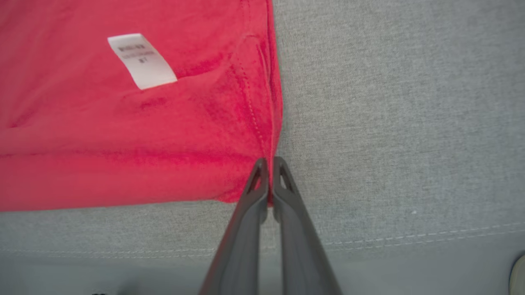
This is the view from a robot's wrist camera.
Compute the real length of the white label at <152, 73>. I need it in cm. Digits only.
3.6
